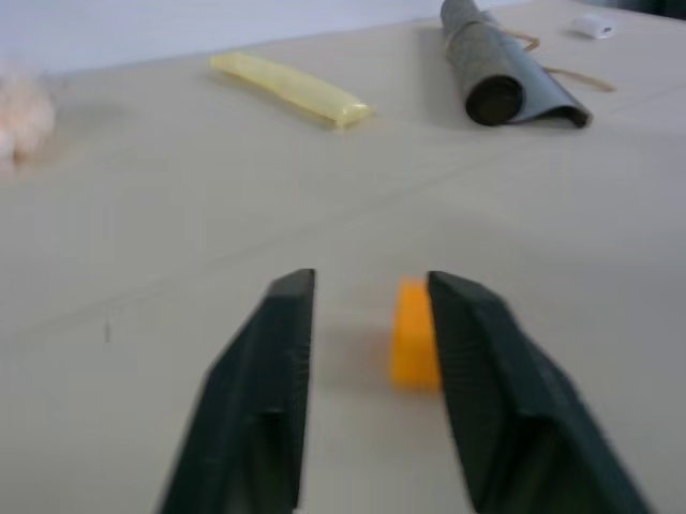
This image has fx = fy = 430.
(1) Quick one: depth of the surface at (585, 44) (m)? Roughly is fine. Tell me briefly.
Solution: The surface at (585, 44) appears at a camera distance of 0.53 m.
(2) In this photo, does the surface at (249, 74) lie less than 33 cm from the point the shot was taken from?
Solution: no
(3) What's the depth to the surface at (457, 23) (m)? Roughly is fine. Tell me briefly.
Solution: From where the picture was taken, the surface at (457, 23) is about 0.50 m away.
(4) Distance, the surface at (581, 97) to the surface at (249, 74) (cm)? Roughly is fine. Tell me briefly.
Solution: The straight-line distance between the surface at (581, 97) and the surface at (249, 74) is 33 cm.
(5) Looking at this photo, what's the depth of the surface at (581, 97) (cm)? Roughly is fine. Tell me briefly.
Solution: From the lens, the surface at (581, 97) is about 40 cm away.
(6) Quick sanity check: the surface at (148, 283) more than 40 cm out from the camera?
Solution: no
